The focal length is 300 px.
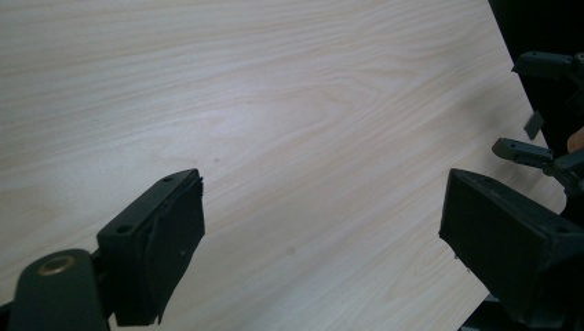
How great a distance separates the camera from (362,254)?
0.250 meters

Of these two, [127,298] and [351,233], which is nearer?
[127,298]

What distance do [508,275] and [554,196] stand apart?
436 mm

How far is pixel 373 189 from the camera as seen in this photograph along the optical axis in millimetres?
265

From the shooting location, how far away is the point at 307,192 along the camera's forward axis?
23.6 cm

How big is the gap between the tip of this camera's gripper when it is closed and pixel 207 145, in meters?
0.117

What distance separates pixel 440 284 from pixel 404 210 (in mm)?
80

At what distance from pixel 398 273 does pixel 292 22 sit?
23.6 centimetres

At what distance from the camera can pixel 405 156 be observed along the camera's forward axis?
0.288m

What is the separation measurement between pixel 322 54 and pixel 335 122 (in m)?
0.061

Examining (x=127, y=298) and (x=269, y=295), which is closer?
(x=127, y=298)

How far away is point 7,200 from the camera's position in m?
0.156

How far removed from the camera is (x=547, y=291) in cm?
6.4

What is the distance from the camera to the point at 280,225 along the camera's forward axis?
0.222 metres

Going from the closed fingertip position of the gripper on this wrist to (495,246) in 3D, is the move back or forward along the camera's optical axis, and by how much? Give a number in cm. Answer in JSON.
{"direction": "back", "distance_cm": 3.8}

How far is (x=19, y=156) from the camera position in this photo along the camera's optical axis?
16.0 centimetres

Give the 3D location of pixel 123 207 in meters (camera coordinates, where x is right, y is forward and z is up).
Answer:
(-0.102, 0.179, -0.025)

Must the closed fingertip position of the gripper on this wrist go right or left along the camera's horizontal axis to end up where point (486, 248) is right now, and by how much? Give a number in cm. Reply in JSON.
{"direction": "right", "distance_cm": 4.2}

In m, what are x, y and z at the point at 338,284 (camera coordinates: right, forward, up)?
(0.036, 0.235, -0.094)

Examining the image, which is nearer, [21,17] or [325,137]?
[21,17]

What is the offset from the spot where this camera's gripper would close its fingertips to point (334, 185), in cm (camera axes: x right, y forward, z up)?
(2.5, 13.4, -0.9)

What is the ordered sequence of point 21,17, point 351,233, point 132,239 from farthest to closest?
point 351,233 > point 21,17 > point 132,239

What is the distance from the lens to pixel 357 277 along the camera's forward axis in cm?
24.4

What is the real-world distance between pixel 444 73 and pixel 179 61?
278 millimetres

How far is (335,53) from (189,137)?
151 millimetres

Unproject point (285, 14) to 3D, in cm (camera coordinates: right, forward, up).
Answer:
(-0.5, 25.1, 12.7)

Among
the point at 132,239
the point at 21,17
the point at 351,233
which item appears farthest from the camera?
the point at 351,233
